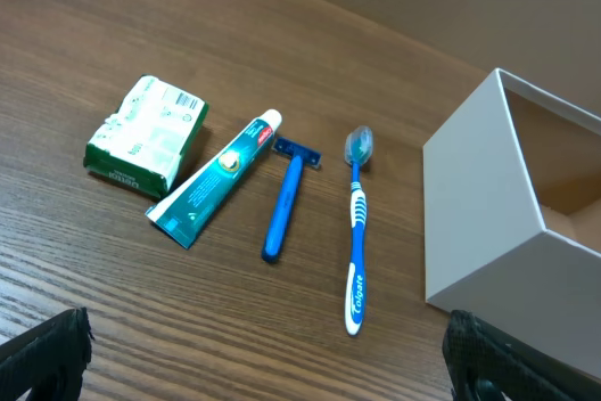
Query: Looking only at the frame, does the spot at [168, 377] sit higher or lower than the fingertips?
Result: In the frame, the spot at [168, 377] appears lower than the fingertips.
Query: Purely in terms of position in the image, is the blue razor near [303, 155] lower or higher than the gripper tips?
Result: In the image, the blue razor near [303, 155] appears higher than the gripper tips.
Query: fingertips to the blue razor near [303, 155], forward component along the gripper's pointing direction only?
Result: Something like 22.4 cm.
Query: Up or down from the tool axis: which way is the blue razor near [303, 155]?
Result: Shift down.
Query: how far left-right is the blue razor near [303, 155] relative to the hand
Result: It comes to 2.8 cm right.
